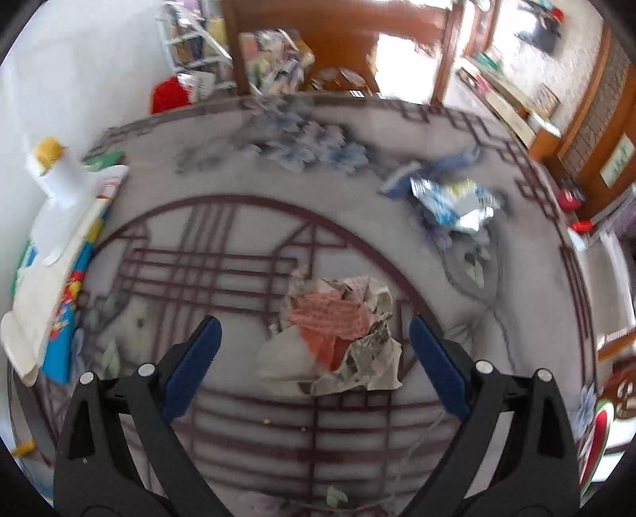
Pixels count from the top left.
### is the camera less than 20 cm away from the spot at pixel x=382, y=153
No.

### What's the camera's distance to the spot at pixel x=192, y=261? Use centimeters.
It's about 19.4 cm away.

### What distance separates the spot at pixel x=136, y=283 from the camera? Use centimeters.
It's about 18.3 cm away.

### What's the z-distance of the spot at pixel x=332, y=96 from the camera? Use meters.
0.337 m, roughly.

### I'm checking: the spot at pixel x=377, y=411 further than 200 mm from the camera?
No.

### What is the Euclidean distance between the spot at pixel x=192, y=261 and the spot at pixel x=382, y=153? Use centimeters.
Approximately 22.9 cm.

